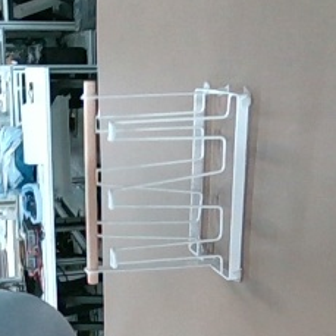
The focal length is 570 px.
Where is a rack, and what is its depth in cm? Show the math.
Position in the image: (160, 185)
Endpoints: (167, 269), (174, 93)
Size in pixels = sqrt((174 - 167)^2 + (269 - 93)^2) = 176 px
Physical size: about 29.1 cm
Depth = focal length * physical size / size in pixels = 570 * 29.1 / 176 = 94.2 cm
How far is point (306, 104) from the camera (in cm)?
55.1
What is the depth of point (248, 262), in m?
0.700
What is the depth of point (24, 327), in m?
0.161
